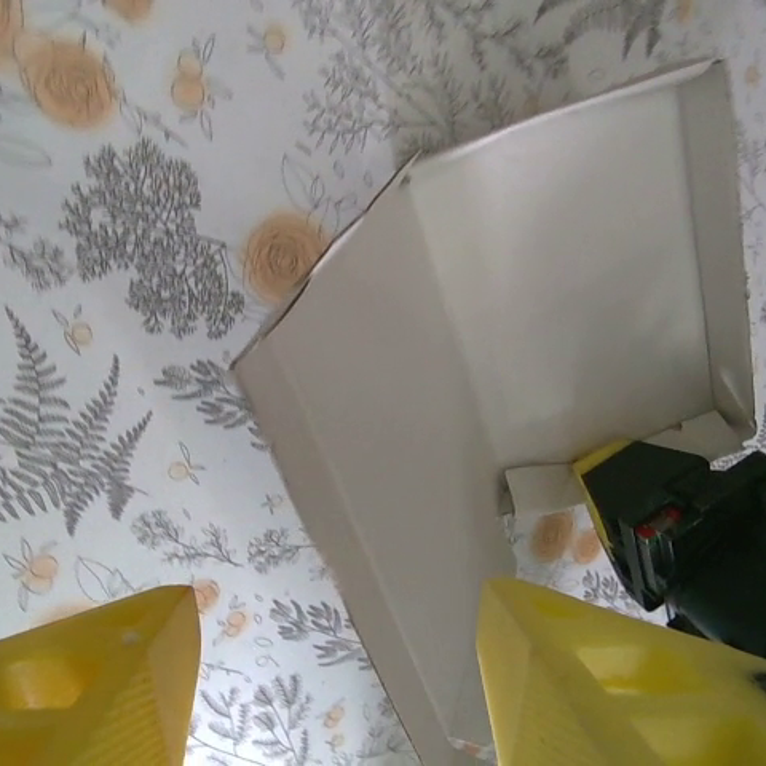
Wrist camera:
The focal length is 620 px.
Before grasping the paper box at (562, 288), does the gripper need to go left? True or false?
False.
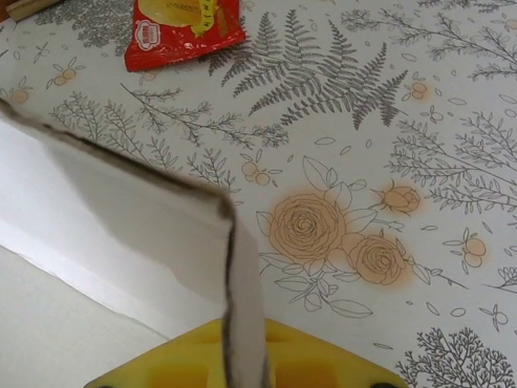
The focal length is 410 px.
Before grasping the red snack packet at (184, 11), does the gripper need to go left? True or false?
True.
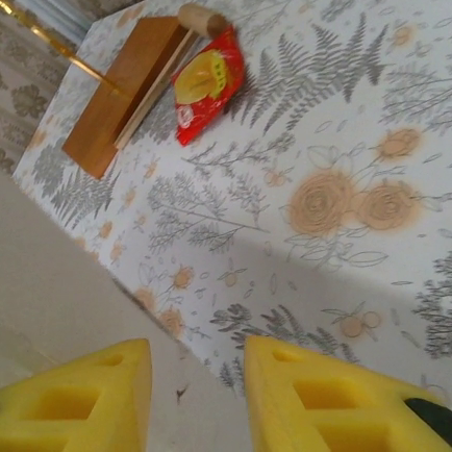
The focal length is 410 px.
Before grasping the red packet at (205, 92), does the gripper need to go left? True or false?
False.
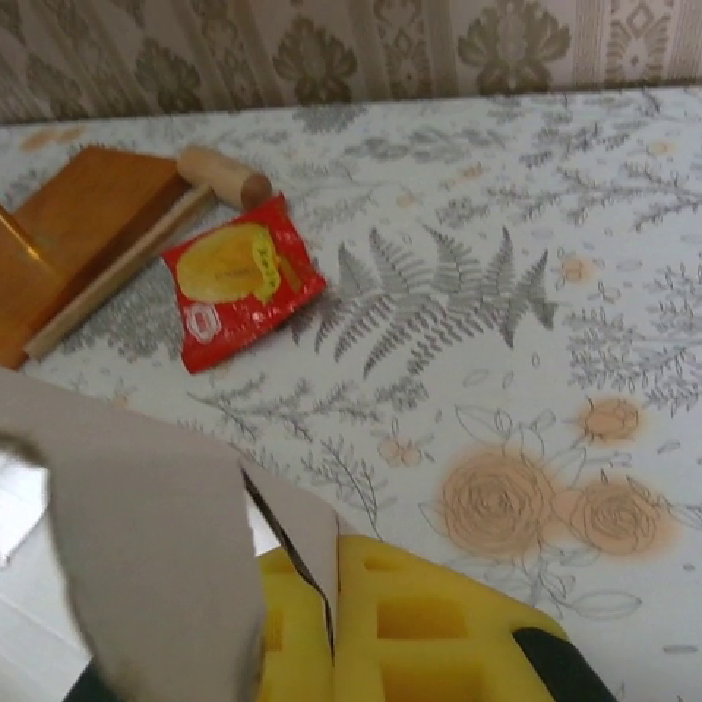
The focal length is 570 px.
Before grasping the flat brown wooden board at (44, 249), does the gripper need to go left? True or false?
True.
